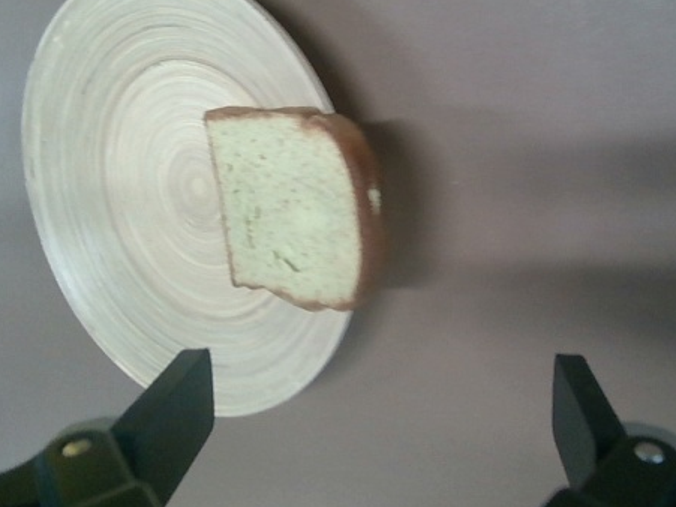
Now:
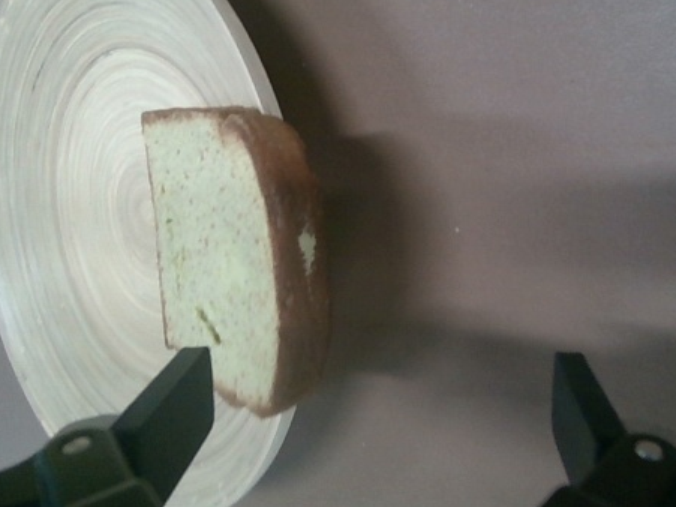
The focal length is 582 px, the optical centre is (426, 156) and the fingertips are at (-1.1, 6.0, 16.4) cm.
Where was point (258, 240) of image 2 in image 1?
[341, 195]
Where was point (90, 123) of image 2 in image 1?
[139, 119]
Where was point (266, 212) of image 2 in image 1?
[348, 177]
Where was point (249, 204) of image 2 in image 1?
[332, 173]
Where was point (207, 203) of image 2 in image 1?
[288, 175]
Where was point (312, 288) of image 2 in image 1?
[379, 223]
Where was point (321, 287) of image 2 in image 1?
[383, 223]
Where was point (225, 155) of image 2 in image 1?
[308, 142]
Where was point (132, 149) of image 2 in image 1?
[182, 138]
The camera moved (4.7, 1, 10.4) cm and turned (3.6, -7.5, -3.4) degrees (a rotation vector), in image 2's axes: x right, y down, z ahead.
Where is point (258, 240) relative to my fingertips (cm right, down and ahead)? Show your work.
In image 1: (341, 195)
Lens distortion: small
Corrected for the turn = (341, 195) rotated by (-3.6, 7.5, 3.4) degrees = (414, 229)
Disparity in x = 414 - 258 = 156 px
Pixels from centre = 414 - 426 = -12 px
Depth = (focal length · move right - pixels from centre · move ahead) / disparity = (582 · 4.7 - (-12) · 10.4) / 156 = (2735.4 - (-124.8)) / 156 = 2860.2 / 156 = 18.3 cm
Right of the camera = (x - centre x) · depth / focal length = (258 - 426) · 18.3 / 582 = -5.3 cm
Down from the camera = (y - centre y) · depth / focal length = (240 - 156) · 18.3 / 582 = 2.6 cm
From the fingertips = (right, down, depth) - fingertips = (-5.3, 2.6, 18.3) - (-1.1, 6.0, 16.4) = (-4.2, -3.4, 1.9) cm
Is that point where the fingertips would close? no
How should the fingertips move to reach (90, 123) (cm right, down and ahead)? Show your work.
In image 1: (139, 119)
Lens distortion: small
Corrected for the turn = (139, 119) rotated by (-3.6, 7.5, 3.4) degrees = (231, 143)
Disparity in x = 231 - 90 = 141 px
Pixels from centre = 231 - 426 = -195 px
Depth = (focal length · move right - pixels from centre · move ahead) / disparity = (582 · 4.7 - (-195) · 10.4) / 141 = (2735.4 - (-2028)) / 141 = 4763.4 / 141 = 33.8 cm
Right of the camera ≈ -19.7 cm
Down from the camera ≈ -1.9 cm
From the fingertips = (right, down, depth) - fingertips = (-19.7, -1.9, 33.8) - (-1.1, 6.0, 16.4) = (-18.6, -7.9, 17.4) cm
Is that point where the fingertips would close? no
